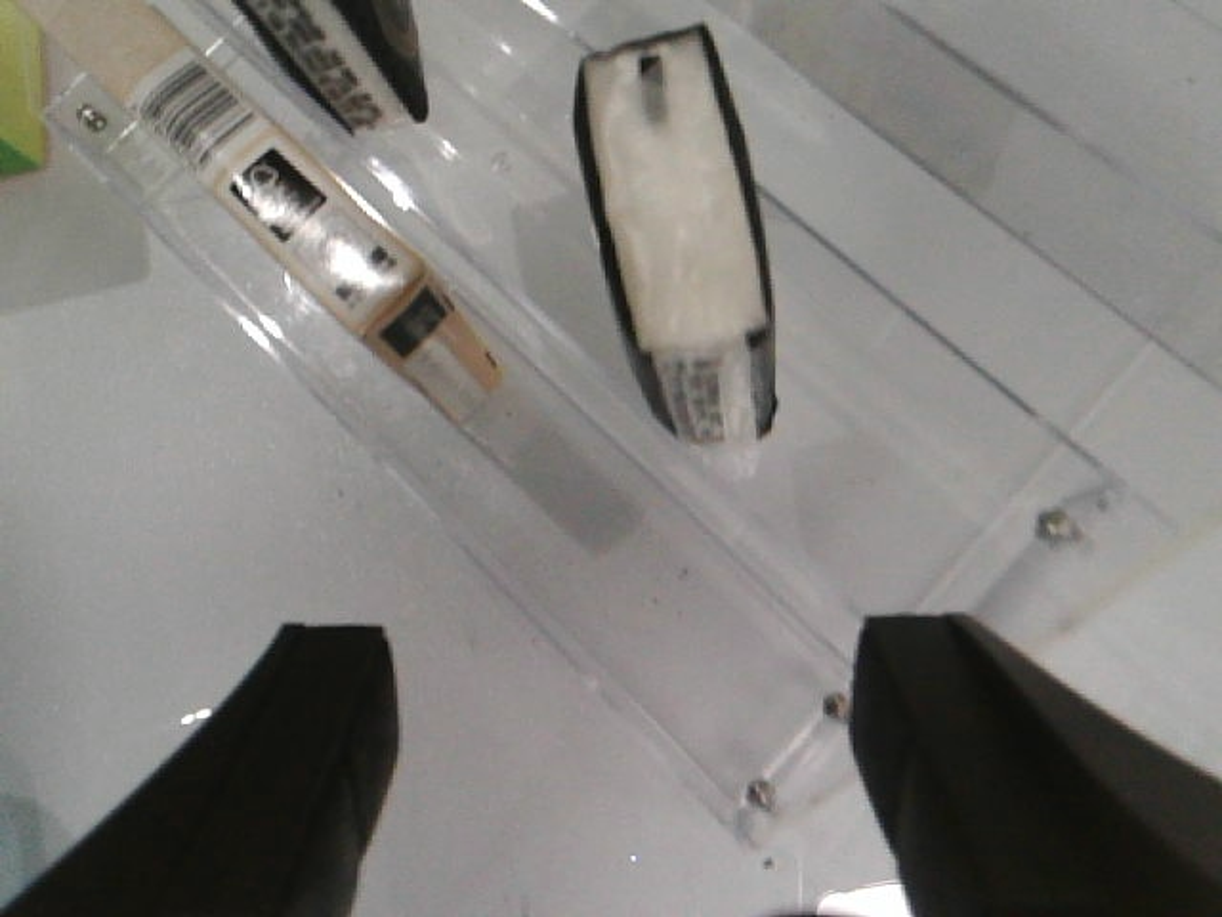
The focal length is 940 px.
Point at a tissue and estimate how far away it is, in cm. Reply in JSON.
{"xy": [678, 230], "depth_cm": 15.2}
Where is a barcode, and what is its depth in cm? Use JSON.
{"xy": [195, 113], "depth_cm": 24.0}
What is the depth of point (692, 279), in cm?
15.0
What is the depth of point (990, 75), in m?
0.317
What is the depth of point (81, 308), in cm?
33.3
